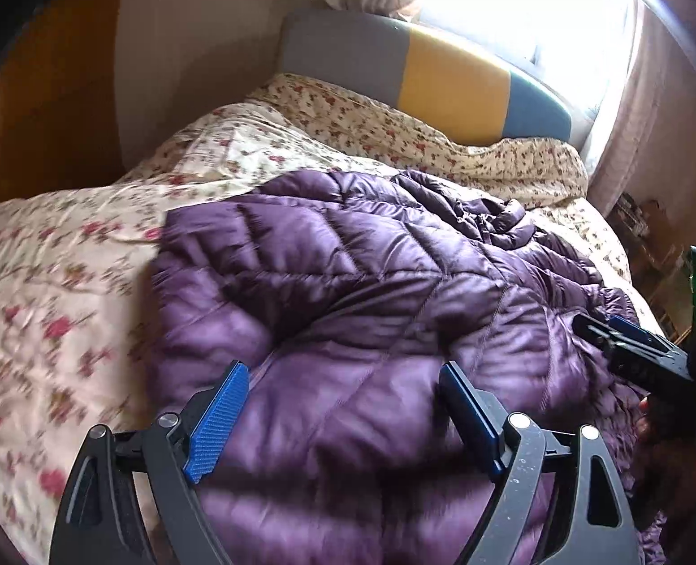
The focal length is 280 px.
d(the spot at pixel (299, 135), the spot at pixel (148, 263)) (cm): 48.1
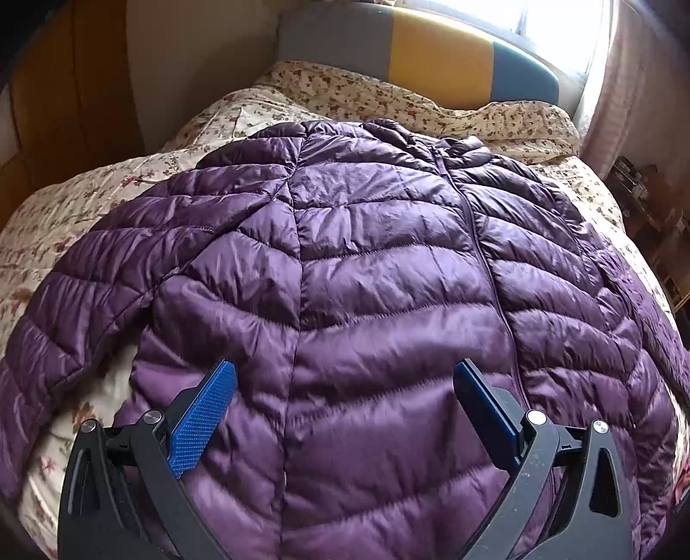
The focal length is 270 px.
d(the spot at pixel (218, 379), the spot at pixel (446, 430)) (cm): 9.8
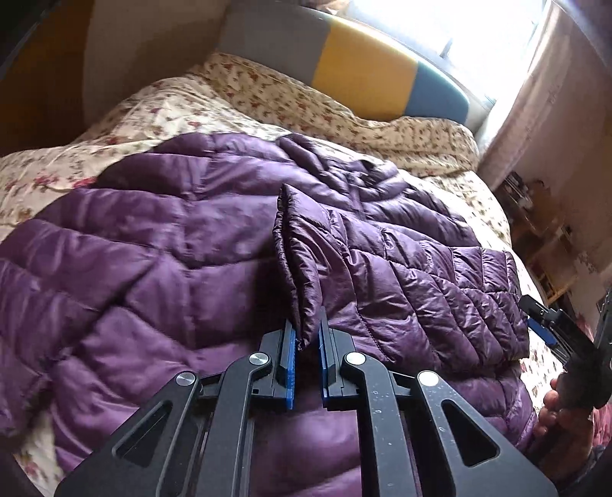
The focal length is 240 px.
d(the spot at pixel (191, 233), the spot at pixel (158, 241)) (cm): 2.4
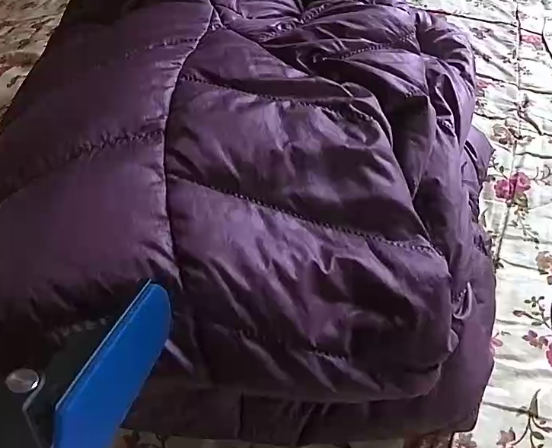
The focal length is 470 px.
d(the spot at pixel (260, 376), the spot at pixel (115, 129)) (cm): 9.1
